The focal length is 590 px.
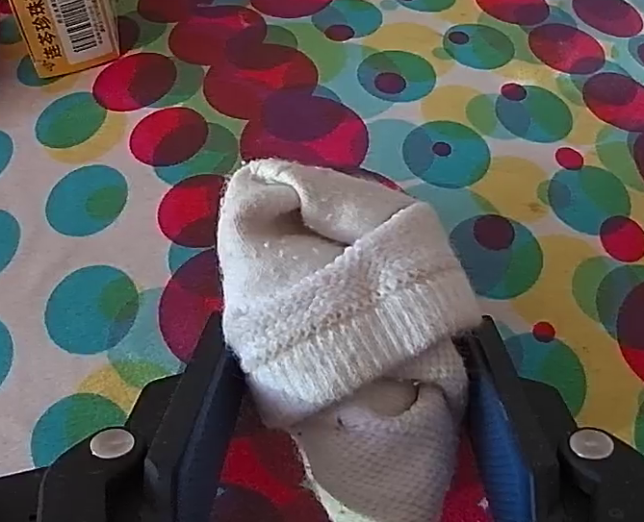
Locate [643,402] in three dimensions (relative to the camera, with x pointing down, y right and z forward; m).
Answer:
(0.035, 0.073, 0.120)

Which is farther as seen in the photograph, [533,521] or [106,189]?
[106,189]

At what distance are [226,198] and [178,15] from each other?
11.9 centimetres

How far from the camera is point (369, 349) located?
3.75 inches

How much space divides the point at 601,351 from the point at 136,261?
115 millimetres

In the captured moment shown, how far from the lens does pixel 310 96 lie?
173 mm

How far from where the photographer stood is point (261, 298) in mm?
102

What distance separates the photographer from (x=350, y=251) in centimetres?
10.1

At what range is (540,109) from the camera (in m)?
0.169

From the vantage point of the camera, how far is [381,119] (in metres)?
0.168

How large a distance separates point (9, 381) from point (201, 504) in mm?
74

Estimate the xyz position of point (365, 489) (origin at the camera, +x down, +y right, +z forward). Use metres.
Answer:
(0.039, 0.007, 0.094)

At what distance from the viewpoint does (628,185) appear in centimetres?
15.3

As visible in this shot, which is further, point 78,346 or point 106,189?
point 106,189

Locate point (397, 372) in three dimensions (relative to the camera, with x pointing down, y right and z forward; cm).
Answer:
(1.9, 1.2, 9.7)

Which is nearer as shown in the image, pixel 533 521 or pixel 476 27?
pixel 533 521

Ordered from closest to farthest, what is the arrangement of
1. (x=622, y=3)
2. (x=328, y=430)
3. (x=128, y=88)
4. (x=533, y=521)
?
(x=533, y=521) → (x=328, y=430) → (x=128, y=88) → (x=622, y=3)

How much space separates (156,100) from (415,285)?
11.5 cm

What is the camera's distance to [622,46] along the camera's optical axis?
18.5 centimetres

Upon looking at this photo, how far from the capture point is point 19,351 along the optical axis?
131 millimetres

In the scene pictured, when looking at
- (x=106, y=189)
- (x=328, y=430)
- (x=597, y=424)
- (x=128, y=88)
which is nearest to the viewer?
(x=328, y=430)

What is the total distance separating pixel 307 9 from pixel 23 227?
0.122 m

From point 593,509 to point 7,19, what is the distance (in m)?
0.248
